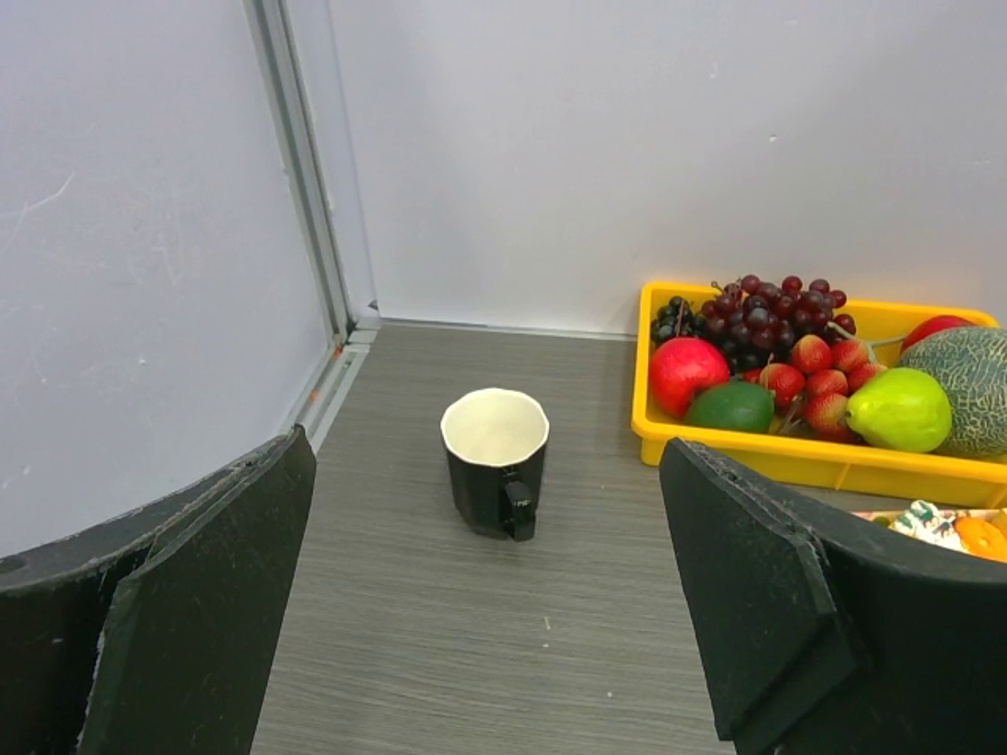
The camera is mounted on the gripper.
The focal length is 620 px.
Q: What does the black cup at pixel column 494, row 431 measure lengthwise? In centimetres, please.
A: It measures roughly 11.9 centimetres.
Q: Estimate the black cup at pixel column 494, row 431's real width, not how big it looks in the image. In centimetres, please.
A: 7.2 centimetres, roughly.
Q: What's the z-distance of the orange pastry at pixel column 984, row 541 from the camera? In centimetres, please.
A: About 48.7 centimetres from the camera.
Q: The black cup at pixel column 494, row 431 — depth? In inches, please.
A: About 20.1 inches.
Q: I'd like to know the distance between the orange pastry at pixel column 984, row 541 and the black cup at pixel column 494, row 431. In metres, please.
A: Estimated: 0.400 metres.
